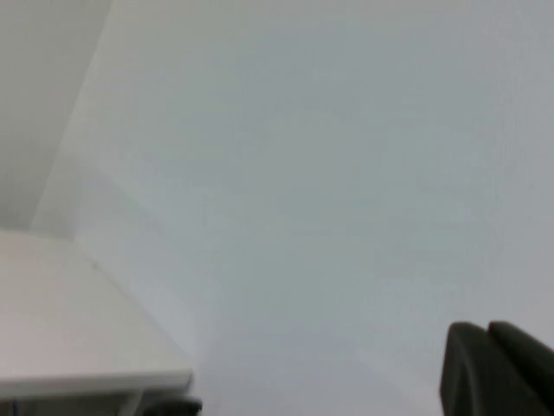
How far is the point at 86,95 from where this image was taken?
1.408 meters

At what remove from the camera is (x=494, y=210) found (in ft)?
2.068

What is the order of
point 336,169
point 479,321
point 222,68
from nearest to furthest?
1. point 479,321
2. point 336,169
3. point 222,68

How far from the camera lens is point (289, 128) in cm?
87.8

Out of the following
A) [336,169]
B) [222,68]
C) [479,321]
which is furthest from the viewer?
[222,68]

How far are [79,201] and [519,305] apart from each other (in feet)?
3.606

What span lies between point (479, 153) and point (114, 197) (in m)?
0.866

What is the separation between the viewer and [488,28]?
2.198ft

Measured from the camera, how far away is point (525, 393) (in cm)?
8.6

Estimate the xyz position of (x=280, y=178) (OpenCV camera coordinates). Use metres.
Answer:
(0.009, -0.069, 0.877)

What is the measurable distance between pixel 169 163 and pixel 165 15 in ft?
1.152

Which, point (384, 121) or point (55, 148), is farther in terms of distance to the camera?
point (55, 148)

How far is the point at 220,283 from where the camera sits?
95.5cm

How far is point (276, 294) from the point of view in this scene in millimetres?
854

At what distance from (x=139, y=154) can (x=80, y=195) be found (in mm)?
270

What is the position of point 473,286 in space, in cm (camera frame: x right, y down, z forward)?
(23.8, 8.0, 63.3)

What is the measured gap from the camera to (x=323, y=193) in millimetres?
811

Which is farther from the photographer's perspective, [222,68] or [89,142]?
[89,142]

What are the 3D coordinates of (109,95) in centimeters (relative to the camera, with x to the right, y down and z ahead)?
(-41.4, -30.8, 131.9)

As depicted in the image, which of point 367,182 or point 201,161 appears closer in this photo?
point 367,182

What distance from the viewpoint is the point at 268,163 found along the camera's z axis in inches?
35.48

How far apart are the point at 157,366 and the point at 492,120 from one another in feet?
2.239

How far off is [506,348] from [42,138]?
1511mm
